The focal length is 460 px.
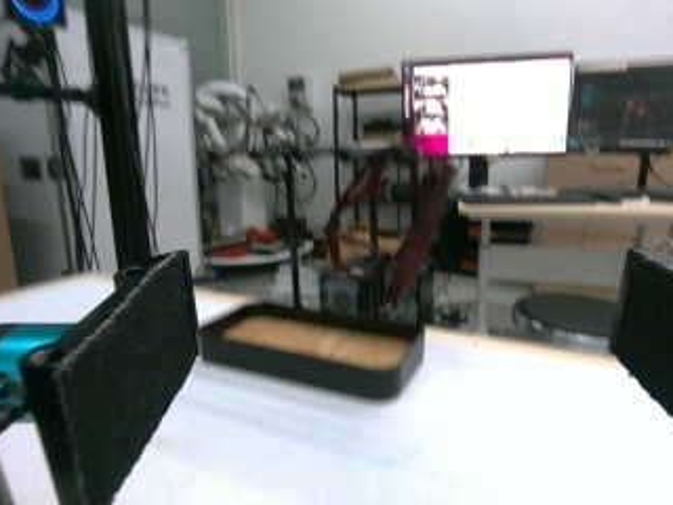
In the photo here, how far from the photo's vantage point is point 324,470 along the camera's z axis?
0.915ft

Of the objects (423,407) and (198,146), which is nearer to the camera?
(423,407)

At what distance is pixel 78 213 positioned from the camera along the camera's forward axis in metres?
1.296

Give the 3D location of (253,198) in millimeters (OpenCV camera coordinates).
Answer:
(-583, -379, 3264)

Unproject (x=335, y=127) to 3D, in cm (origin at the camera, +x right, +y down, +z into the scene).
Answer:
(-0.4, -90.9, 332.4)

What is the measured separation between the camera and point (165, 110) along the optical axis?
7.668 ft

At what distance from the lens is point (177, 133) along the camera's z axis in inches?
95.30

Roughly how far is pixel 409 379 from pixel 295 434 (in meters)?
0.107

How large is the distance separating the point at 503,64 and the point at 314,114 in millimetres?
2009

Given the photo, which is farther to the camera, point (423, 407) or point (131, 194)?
point (131, 194)

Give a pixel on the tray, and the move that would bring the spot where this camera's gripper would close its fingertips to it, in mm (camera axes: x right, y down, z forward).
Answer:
(310, 367), offset (-34, 85, 256)

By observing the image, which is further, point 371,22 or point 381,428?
point 371,22

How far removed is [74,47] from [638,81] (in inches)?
86.25

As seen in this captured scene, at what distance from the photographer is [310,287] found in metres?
2.714

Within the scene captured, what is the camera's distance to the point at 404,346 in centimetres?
42.4

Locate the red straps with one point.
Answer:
[415,243]

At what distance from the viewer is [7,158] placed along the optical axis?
214.3cm

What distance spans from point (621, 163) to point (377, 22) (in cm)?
182.4

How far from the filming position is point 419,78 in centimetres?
170.4
